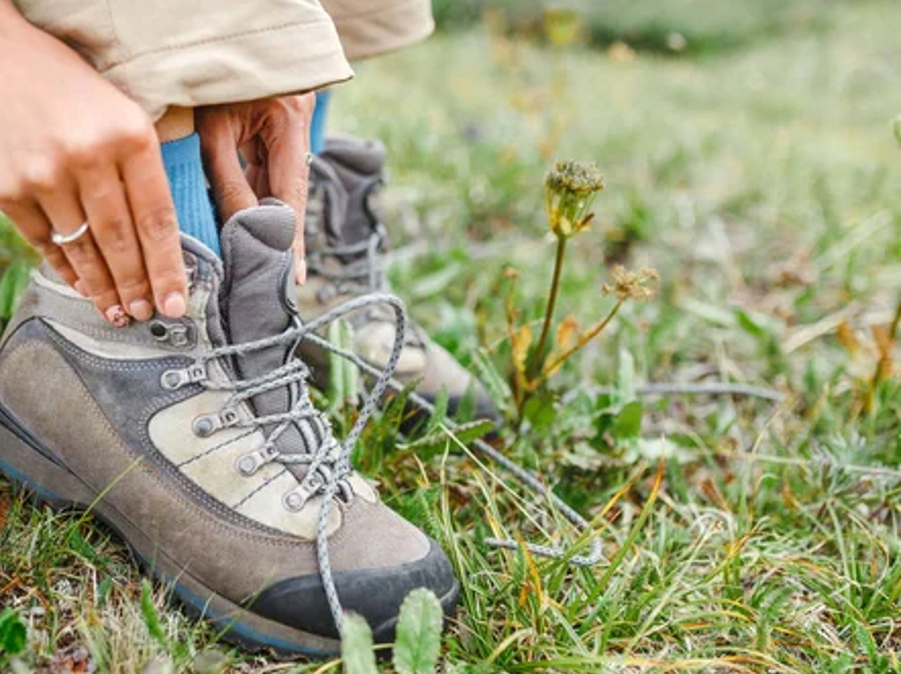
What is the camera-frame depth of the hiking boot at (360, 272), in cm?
116.9
